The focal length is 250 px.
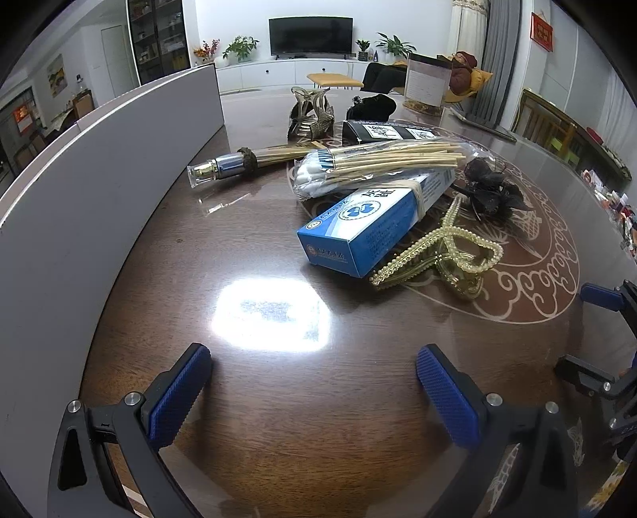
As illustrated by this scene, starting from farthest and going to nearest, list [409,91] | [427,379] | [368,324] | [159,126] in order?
[409,91] → [159,126] → [368,324] → [427,379]

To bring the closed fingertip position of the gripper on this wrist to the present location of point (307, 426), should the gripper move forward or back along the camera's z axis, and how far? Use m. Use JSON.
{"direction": "back", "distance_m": 0.034}

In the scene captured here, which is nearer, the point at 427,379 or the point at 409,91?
the point at 427,379

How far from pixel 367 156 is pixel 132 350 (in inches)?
7.42

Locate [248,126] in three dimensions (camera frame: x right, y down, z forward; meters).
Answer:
(-0.087, -0.204, 0.283)

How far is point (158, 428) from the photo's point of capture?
0.184 ft

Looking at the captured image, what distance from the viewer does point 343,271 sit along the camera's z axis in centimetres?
12.2

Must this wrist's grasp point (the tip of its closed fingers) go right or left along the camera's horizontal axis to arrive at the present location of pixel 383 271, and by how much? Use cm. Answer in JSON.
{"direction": "right", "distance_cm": 3.7}

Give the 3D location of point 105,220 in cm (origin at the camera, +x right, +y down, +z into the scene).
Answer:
(-14.4, -3.8, 12.2)

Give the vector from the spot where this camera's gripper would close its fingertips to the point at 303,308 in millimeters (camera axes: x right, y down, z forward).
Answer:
(-5, -18, 0)

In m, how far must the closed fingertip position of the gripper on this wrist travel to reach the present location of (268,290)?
0.04

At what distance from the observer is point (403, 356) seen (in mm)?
114

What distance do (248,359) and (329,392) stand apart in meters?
0.04

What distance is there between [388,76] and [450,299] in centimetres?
188.5

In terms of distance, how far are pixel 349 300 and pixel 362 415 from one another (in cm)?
6.2

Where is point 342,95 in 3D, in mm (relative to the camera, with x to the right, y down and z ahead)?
(62, -364, 392)

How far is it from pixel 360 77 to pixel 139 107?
2.81 m

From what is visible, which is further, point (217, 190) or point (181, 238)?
point (217, 190)

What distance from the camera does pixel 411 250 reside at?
124 mm

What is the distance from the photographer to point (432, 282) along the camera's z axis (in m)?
0.14

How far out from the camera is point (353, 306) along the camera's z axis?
0.13 m

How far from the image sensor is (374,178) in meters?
0.14

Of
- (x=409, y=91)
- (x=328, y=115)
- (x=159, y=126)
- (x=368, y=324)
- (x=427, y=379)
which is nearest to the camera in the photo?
(x=427, y=379)

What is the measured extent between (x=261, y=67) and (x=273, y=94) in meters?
2.48

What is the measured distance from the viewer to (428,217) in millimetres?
173

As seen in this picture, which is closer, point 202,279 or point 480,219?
point 202,279

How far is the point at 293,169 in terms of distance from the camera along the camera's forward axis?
209 mm
